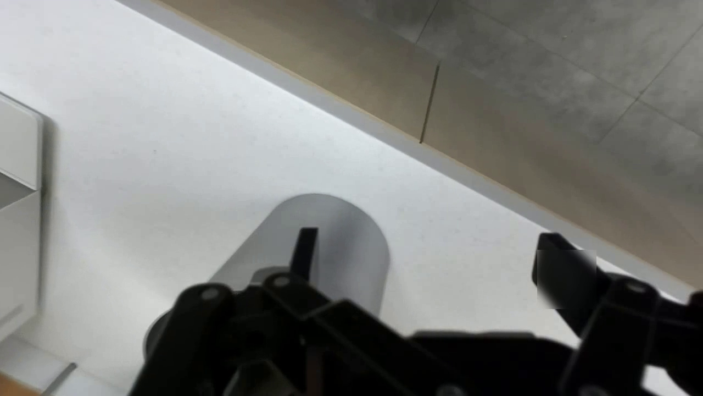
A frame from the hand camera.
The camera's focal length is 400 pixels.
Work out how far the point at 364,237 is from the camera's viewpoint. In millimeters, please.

382mm.

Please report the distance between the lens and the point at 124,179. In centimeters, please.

47.0cm.

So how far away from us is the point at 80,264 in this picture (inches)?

22.2in.

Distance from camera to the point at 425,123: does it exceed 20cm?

Yep.

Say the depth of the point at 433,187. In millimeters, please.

388mm.

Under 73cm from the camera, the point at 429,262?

Yep.

